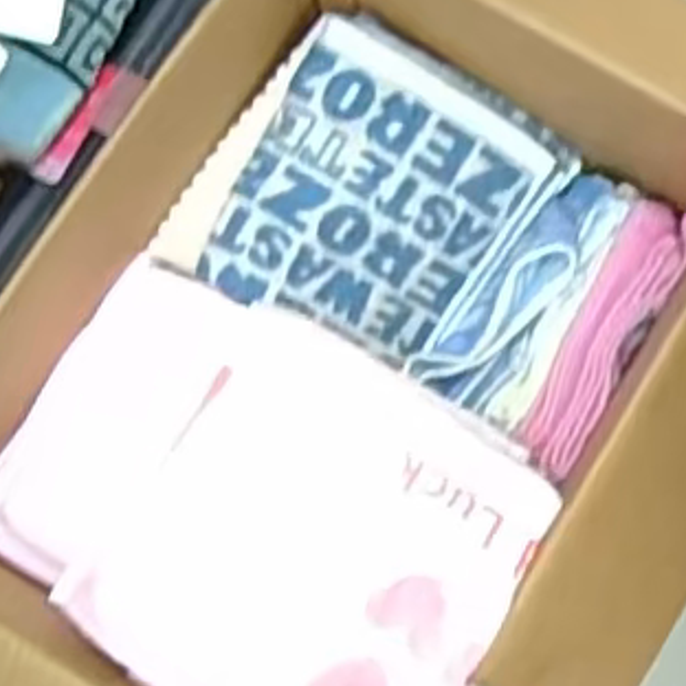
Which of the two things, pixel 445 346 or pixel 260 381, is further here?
pixel 445 346

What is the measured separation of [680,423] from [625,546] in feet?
0.242

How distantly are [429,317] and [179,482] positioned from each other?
0.204 meters

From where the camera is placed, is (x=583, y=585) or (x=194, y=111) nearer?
(x=583, y=585)

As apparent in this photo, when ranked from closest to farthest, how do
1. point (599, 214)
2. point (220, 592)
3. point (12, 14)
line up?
point (12, 14), point (220, 592), point (599, 214)

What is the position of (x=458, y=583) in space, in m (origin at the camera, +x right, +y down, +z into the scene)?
(0.057, 0.117, 0.628)

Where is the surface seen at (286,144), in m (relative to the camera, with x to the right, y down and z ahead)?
(-0.035, -0.123, 0.780)

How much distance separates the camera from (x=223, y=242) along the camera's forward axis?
77.7 centimetres

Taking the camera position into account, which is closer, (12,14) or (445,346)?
(12,14)

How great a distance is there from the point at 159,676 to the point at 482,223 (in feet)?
1.074

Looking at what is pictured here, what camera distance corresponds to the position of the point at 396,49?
77.1cm

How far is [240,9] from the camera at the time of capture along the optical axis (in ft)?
2.622

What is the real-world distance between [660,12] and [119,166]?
0.344m

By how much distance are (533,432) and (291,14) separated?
30.9 cm

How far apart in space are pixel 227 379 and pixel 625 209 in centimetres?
26.6

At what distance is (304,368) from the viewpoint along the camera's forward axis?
68.0 cm

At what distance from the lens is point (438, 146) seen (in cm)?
76.9

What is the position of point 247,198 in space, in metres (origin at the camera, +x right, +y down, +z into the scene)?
(-0.059, -0.089, 0.779)

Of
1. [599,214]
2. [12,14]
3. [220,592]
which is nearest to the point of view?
[12,14]

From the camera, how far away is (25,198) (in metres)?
0.794

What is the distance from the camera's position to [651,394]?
27.49 inches

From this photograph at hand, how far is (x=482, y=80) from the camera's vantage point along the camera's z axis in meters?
0.783

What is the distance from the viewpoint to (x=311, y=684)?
621 millimetres
